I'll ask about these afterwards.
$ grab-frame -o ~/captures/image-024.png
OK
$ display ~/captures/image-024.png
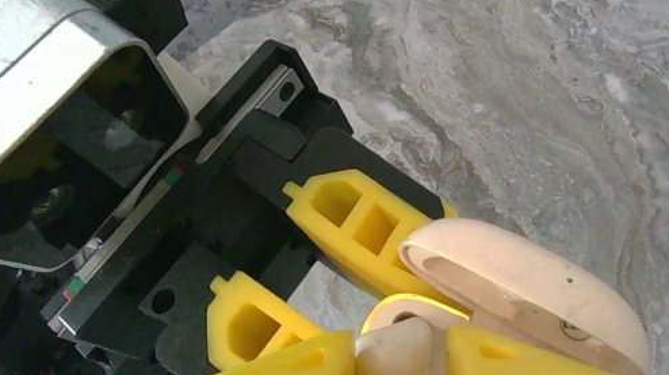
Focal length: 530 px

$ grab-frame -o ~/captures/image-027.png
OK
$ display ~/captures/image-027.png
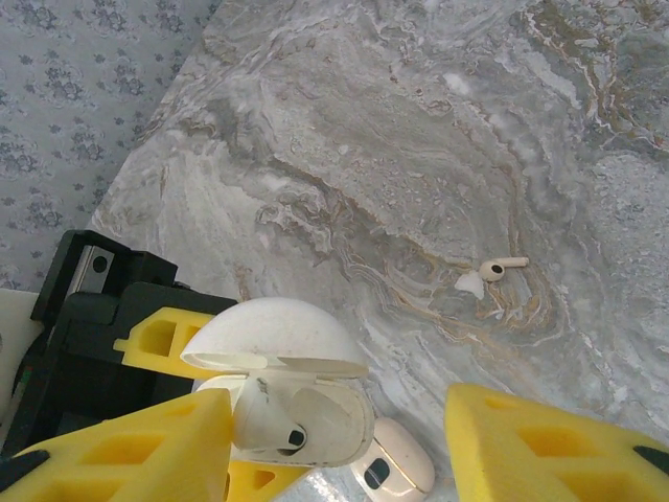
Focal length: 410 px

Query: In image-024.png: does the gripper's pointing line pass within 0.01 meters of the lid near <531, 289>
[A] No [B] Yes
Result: A
